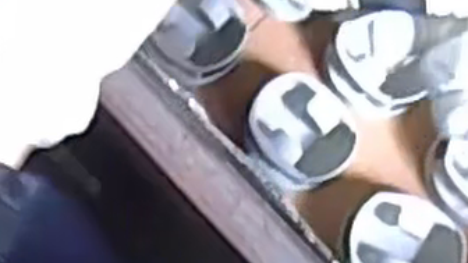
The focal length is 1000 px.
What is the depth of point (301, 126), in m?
0.69
